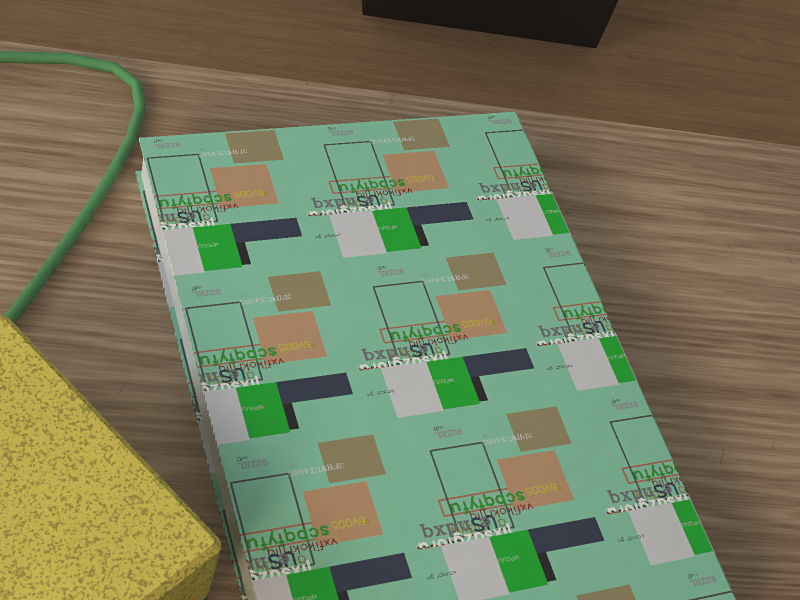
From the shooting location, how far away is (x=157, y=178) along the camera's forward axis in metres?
0.431

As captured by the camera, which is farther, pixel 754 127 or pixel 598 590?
pixel 754 127

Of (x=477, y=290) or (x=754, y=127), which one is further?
(x=754, y=127)

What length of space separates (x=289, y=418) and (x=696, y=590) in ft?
0.408

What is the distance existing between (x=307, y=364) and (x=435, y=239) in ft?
0.220

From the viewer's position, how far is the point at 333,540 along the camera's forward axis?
1.215ft

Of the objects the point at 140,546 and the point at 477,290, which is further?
the point at 477,290

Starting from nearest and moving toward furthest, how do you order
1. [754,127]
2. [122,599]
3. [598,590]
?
[122,599] → [598,590] → [754,127]

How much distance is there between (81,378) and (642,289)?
0.191 m

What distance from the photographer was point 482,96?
175.2cm

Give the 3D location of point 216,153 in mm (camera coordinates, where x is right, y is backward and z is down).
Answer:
(-59, -442, -47)

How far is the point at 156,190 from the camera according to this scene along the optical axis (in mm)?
428

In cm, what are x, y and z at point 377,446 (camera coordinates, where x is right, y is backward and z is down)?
(-0.6, -39.1, 4.2)

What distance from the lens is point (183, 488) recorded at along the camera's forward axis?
0.389 metres

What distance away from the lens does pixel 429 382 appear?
40.8cm

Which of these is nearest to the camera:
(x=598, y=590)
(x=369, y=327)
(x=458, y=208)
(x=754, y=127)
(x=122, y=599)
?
(x=122, y=599)

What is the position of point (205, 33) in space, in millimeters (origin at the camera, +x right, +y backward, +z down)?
(-241, -1707, -330)

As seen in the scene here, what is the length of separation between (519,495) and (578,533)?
0.020 m

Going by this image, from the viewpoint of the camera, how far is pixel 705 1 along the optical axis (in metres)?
1.972

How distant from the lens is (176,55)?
167.3 cm

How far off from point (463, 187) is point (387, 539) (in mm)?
134

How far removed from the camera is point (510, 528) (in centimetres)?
38.5

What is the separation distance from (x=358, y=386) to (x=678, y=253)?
0.145 m
